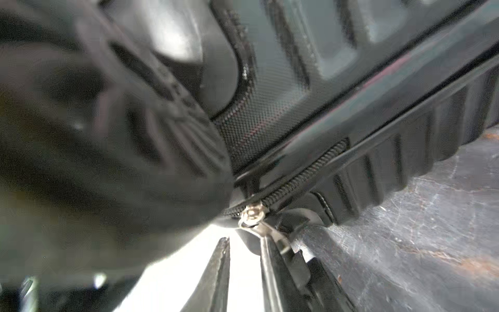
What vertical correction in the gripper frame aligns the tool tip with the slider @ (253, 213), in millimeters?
21 up
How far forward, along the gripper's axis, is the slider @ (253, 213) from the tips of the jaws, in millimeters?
6
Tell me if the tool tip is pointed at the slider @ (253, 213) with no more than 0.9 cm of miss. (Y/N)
N
